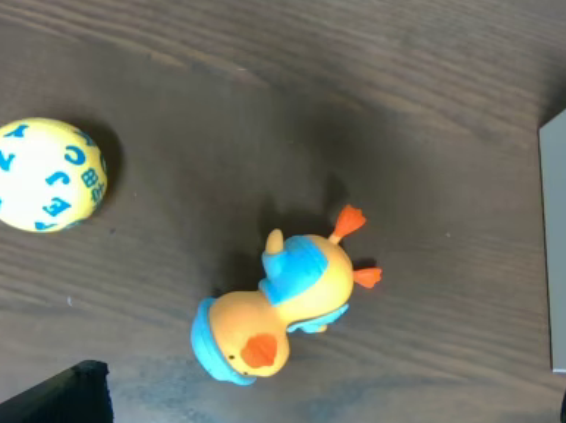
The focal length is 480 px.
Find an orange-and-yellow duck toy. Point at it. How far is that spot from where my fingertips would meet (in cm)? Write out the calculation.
Where the fingertips would meet: at (327, 388), depth ~ 9.5 cm
Orange-and-yellow duck toy: at (247, 321), depth ~ 25.6 cm
Ahead = object depth - fingertip depth = 25.6 - 9.5 = 16.1 cm
Right of the fingertips ~ -4.5 cm
Down from the fingertips ~ 2.1 cm
Straight-line distance = sqrt(ahead**2 + right**2 + down**2) = sqrt(16.1**2 + (-4.5)**2 + 2.1**2) = 16.8 cm
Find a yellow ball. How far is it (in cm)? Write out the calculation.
Position in the image: (38, 167)
Edge pixels: (39, 119), (39, 230)
Apparent size = 230 - 119 = 111 px
Real size ~ 6.1 cm
Distance from the camera = focal length * real size / apparent size = 480 * 6.1 / 111 = 26.4 cm
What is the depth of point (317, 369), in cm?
30.3
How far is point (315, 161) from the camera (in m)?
0.34
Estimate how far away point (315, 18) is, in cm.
37.1
